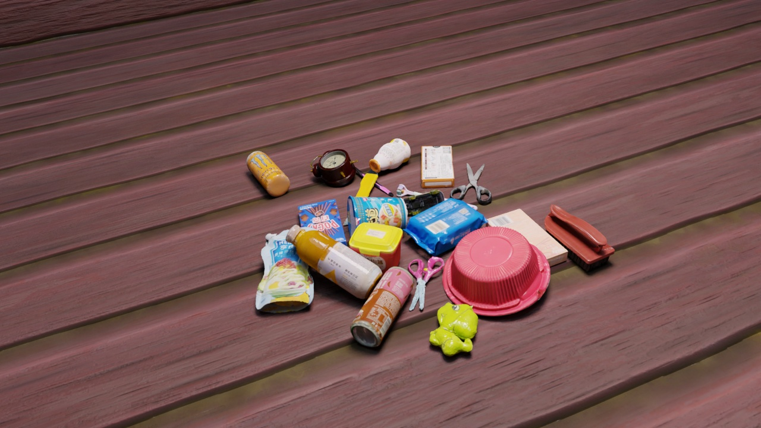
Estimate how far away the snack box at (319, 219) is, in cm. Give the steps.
Edge pixels: (299, 222), (341, 222)
True size ≈ 8.9 cm
Apparent size = 341 − 299 = 42 px
Focal length ≈ 550 px
Distance from the camera = focal length × true size / apparent size = 550 × 8.9 / 42 = 116.5 cm
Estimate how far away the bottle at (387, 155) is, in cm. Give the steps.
Edge pixels: (370, 169), (408, 144)
True size ≈ 10.9 cm
Apparent size = √((408 − 370)² + (169 − 144)²) = 45 px
Distance from the camera = focal length × true size / apparent size = 550 × 10.9 / 45 = 133.2 cm
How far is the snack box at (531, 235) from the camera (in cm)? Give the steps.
Edge pixels: (499, 214), (567, 259)
True size ≈ 15.8 cm
Apparent size = √((567 − 499)² + (259 − 214)²) = 82 px
Distance from the camera = focal length × true size / apparent size = 550 × 15.8 / 82 = 106.0 cm
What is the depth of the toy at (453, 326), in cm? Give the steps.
Edge pixels: (450, 302), (450, 357)
True size ≈ 8.9 cm
Apparent size = 357 − 302 = 55 px
Distance from the camera = focal length × true size / apparent size = 550 × 8.9 / 55 = 89.0 cm
